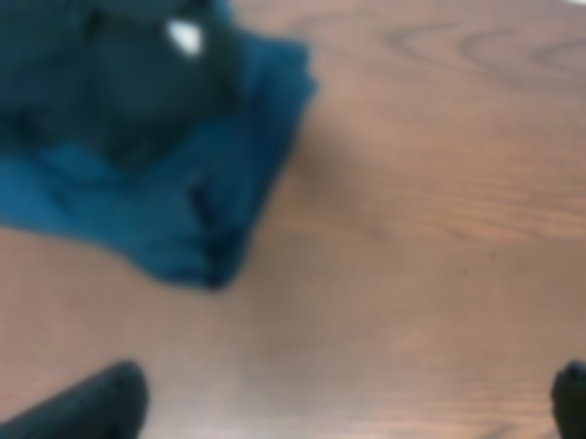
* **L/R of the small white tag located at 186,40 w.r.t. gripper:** left
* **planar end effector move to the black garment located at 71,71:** left: 19.6 centimetres; up: 4.1 centimetres
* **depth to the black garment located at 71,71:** 29.9 centimetres
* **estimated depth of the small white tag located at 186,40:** 35.3 centimetres
